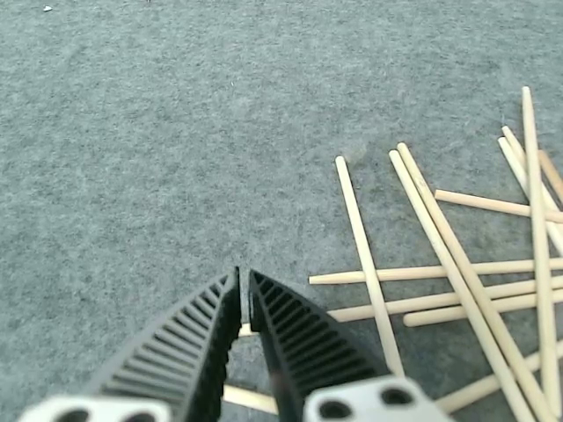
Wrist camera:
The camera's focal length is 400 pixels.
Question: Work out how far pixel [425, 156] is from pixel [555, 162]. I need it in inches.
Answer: About 2.7 inches

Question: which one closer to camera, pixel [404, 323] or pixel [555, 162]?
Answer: Pixel [404, 323]

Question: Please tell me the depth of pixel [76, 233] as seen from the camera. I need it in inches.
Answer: About 8.1 inches

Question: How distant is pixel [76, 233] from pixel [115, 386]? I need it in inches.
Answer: About 5.8 inches

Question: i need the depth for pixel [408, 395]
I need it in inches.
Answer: About 2.9 inches

